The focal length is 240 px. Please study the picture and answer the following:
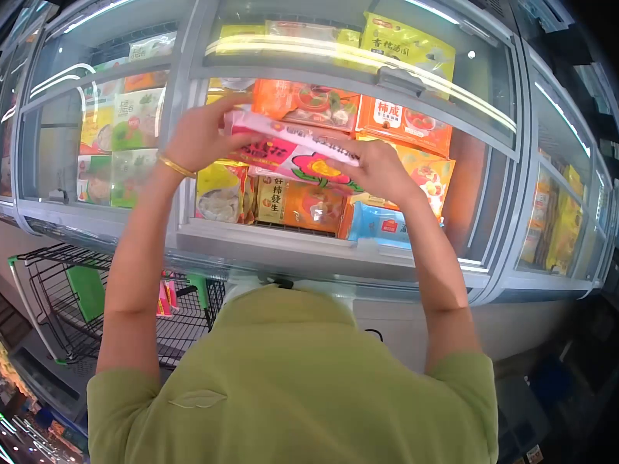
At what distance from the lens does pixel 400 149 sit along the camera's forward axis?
0.525 m

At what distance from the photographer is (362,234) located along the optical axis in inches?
21.84

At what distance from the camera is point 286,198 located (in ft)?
2.385

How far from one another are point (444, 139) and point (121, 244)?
2.368 feet

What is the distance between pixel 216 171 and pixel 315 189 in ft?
1.011

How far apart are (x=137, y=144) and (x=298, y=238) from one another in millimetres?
585

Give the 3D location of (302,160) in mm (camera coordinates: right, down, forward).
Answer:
(-10, -110, 354)

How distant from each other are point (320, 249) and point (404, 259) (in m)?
0.161

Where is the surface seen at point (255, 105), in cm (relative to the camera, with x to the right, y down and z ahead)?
(-12.7, -31.8, 52.2)

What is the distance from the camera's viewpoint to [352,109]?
1.773 ft

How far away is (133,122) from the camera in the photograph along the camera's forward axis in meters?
0.518

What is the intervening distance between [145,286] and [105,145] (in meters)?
0.738

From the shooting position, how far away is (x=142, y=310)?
0.217 m

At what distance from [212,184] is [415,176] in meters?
0.521

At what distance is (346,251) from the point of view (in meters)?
0.417

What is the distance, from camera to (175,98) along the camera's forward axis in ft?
0.996

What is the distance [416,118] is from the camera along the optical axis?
1.705 ft

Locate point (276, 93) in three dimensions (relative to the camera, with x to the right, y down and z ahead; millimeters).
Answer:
(-75, -350, 519)
